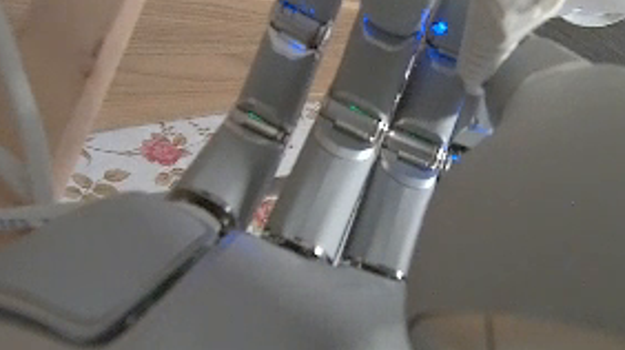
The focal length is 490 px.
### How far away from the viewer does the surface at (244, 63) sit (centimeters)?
71.4cm

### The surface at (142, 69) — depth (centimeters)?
61.2cm

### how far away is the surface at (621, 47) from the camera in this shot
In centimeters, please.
166.7cm

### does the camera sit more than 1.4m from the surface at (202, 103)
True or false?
false

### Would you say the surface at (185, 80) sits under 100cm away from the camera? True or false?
true

